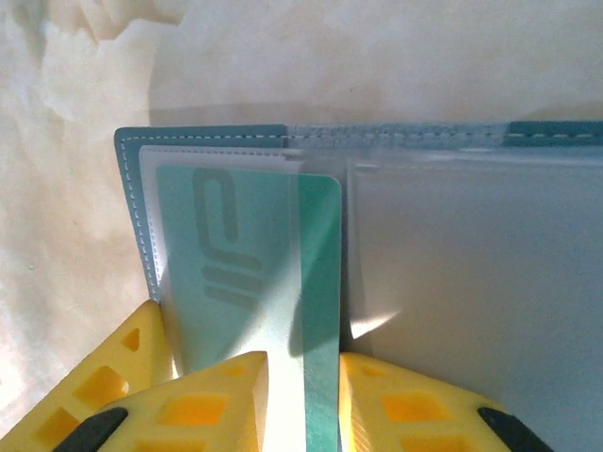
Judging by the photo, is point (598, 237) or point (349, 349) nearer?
point (598, 237)

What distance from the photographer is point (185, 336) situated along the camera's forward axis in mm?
118

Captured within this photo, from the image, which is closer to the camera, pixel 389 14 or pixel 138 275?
pixel 389 14

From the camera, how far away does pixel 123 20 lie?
10.5cm

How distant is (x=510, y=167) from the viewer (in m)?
0.069

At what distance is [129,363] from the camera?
0.100 metres

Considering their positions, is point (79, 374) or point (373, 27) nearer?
point (373, 27)

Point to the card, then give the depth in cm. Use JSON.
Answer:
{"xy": [240, 273], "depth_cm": 10.1}

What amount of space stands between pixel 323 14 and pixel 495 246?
0.195 ft

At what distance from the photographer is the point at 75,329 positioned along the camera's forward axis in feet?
0.525

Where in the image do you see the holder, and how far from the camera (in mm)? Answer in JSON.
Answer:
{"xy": [137, 217], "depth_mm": 113}

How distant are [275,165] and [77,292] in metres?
0.115

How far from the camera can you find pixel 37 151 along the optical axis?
0.142m

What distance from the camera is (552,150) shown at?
0.066m

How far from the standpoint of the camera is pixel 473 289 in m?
0.075

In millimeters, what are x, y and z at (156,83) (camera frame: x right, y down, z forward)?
(-41, -42, 105)

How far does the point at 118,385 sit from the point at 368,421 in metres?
0.072

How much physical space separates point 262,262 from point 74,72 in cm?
9.2

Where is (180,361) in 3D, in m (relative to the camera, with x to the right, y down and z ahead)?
(-0.041, 0.044, 0.123)
